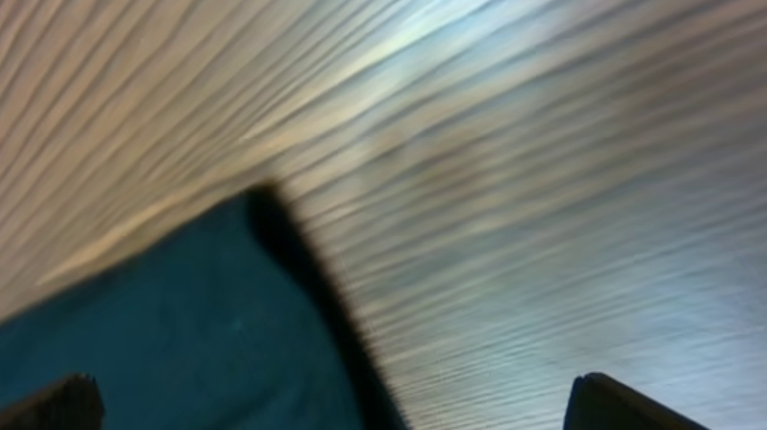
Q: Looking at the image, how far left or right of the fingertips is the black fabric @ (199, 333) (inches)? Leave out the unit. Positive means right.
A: -2.6
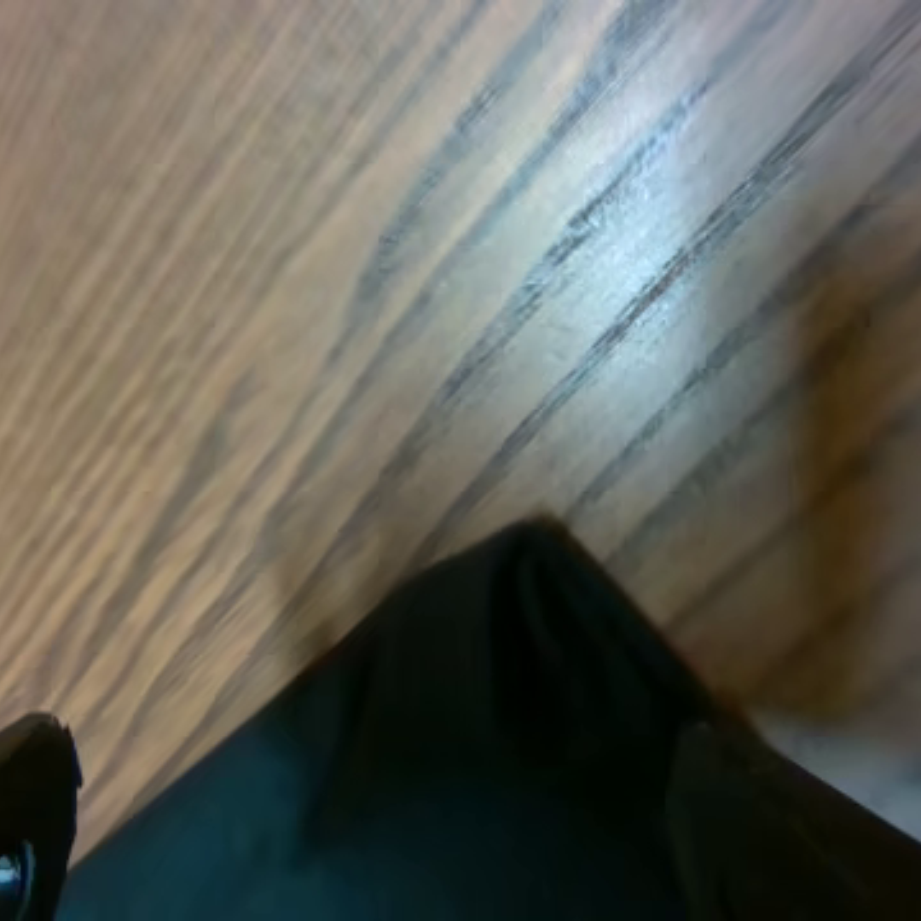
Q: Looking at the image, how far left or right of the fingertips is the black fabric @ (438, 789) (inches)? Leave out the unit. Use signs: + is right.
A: +0.4
